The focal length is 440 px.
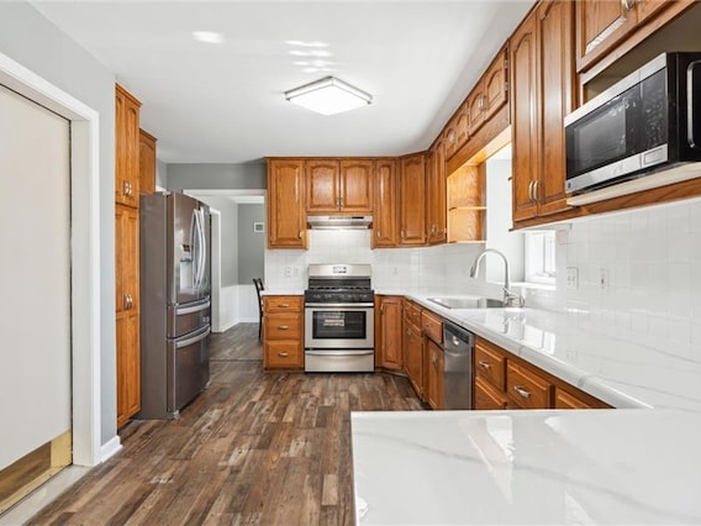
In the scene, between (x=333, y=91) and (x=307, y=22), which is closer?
(x=307, y=22)

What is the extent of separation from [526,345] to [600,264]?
744 mm

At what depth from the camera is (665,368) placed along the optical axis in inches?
48.5

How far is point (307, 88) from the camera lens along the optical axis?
2.84m

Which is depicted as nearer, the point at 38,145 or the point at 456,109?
the point at 38,145

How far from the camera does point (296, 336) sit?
181 inches

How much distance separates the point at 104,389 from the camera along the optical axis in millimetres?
2601

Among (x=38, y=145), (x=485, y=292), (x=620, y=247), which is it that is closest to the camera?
(x=620, y=247)

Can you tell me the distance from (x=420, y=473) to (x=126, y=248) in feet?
9.60

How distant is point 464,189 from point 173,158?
124 inches

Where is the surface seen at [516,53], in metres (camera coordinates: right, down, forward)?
(0.84, -1.05, 2.21)

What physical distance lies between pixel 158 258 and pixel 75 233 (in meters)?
0.79

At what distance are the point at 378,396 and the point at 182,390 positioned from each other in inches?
63.4

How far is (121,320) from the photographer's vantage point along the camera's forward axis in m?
2.90

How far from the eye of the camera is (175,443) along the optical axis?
111 inches

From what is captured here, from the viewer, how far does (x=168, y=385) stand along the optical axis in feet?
10.6

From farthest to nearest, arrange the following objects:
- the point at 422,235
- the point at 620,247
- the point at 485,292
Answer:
the point at 422,235 > the point at 485,292 > the point at 620,247

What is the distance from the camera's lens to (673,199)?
1200mm

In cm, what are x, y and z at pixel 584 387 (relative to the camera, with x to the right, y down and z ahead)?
(63, 33, 118)

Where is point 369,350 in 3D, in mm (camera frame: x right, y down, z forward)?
(199, 907, 4563)

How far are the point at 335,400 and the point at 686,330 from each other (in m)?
2.70

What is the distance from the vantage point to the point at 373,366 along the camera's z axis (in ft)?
15.0
